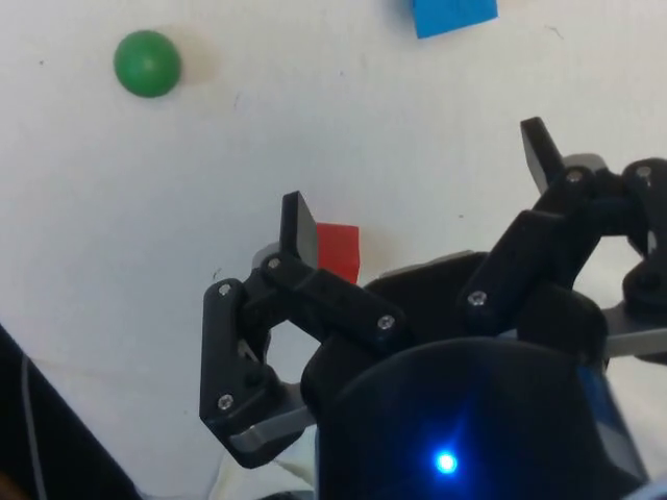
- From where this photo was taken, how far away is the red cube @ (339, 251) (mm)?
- 514 millimeters.
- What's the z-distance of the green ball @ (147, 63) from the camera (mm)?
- 413 millimeters.
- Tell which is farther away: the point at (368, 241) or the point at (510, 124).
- The point at (368, 241).
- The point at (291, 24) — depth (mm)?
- 435 millimeters.
